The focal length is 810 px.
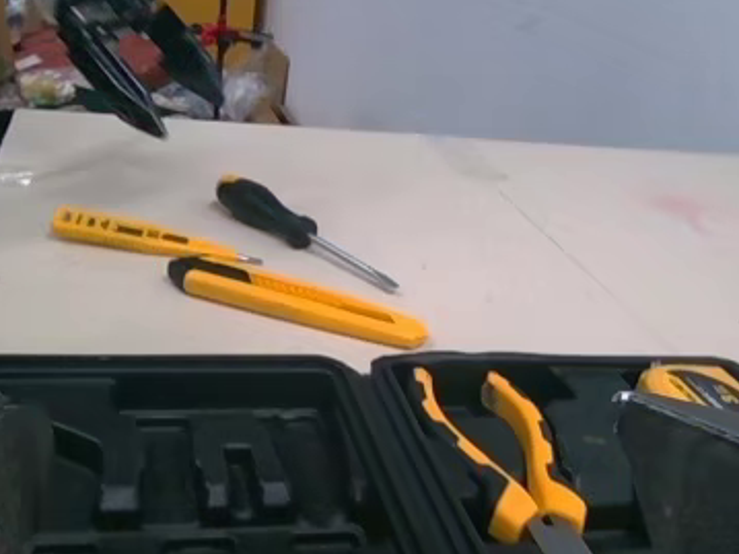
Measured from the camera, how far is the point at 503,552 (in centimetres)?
25.3

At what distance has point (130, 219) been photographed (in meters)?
0.499

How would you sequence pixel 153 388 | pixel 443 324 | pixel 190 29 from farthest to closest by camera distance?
pixel 190 29 → pixel 443 324 → pixel 153 388

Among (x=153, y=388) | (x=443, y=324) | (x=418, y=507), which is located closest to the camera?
(x=418, y=507)

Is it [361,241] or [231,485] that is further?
[361,241]

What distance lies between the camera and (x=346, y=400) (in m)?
0.317

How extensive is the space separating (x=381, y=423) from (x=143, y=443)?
0.291 ft

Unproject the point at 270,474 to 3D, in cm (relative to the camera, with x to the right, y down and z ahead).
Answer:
(-3.5, 6.9, 27.6)

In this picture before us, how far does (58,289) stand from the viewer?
1.350 feet

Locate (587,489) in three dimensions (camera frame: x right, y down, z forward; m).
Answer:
(0.077, 0.076, 0.292)

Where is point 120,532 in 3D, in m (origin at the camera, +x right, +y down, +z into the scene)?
(-0.081, 0.083, 0.252)

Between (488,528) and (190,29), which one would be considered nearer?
(488,528)

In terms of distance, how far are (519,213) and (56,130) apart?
1.211 feet

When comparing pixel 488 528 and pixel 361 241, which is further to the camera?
pixel 361 241

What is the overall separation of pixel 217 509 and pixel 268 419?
0.057 m

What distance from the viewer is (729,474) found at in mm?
80

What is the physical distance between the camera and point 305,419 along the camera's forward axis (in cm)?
31.2

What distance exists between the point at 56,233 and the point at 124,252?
0.040 m

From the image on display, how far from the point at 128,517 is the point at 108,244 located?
0.786 feet

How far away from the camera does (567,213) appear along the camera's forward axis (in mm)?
642

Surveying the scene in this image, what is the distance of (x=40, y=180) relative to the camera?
531 mm

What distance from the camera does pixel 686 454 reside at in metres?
0.088

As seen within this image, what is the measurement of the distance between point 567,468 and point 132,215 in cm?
32.0
